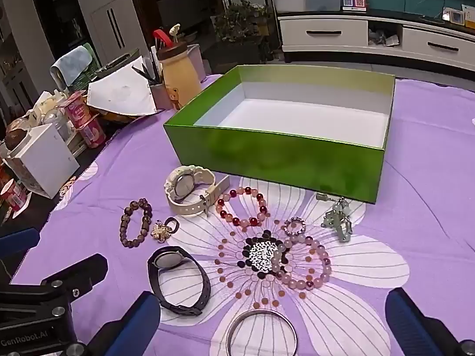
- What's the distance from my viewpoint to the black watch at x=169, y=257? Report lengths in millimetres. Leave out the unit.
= 252
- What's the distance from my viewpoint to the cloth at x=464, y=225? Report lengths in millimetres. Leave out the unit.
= 245
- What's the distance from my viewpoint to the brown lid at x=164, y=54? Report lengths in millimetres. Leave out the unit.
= 406
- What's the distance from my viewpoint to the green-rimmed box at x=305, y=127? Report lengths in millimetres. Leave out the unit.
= 391
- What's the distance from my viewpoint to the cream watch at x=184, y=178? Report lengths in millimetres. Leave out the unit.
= 315
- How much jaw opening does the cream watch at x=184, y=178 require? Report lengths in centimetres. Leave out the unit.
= 7.3
